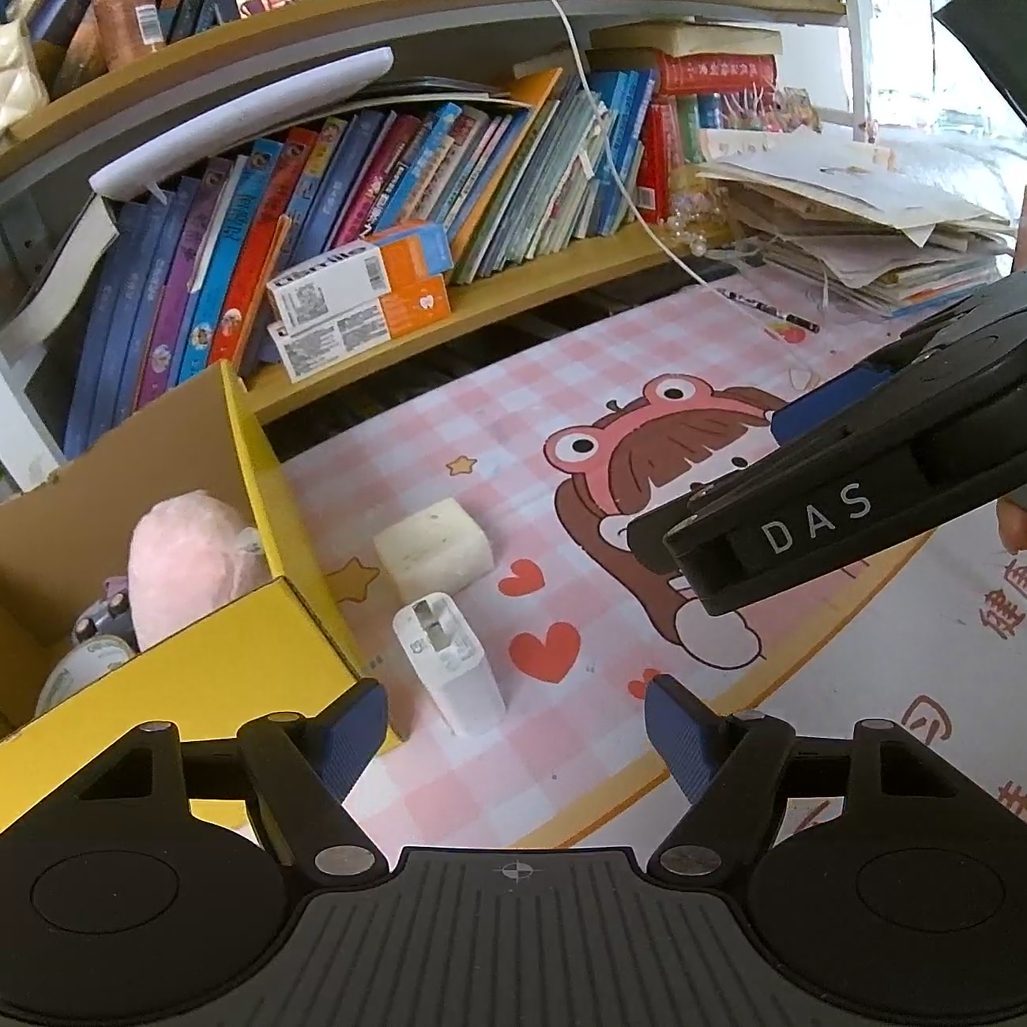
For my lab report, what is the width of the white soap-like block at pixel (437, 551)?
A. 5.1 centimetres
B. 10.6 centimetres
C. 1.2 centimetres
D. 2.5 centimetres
A

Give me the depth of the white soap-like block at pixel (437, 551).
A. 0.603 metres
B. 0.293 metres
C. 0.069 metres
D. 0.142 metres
B

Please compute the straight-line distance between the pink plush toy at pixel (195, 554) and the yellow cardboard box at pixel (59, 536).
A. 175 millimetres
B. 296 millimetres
A

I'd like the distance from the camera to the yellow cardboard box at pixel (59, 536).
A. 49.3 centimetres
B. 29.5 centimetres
B

